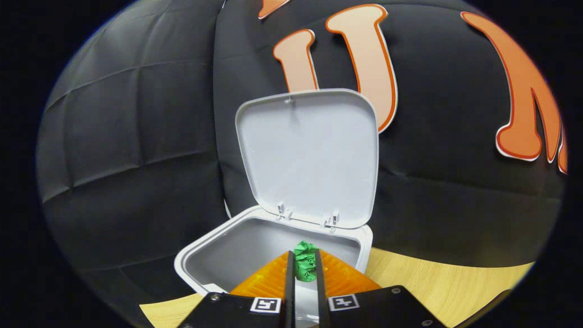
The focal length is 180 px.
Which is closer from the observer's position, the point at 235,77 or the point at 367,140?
the point at 367,140

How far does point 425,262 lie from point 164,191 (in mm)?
918

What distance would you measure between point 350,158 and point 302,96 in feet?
0.346

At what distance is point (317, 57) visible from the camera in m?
0.311

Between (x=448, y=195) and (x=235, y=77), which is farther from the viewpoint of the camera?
(x=235, y=77)

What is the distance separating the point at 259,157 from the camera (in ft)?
0.960

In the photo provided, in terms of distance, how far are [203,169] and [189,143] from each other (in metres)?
0.098

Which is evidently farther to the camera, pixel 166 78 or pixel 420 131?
pixel 166 78

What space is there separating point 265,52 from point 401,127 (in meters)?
0.375

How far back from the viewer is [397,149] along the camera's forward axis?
0.935ft

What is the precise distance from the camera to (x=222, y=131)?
50.7 centimetres

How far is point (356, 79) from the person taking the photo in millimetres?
277

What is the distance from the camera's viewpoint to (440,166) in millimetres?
234

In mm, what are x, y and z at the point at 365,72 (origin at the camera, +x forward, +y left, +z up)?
(260, -130, 187)

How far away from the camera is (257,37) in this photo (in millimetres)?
345

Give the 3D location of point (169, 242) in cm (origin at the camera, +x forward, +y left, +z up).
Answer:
(53.1, 50.3, -35.5)

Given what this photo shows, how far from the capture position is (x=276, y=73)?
0.385 metres
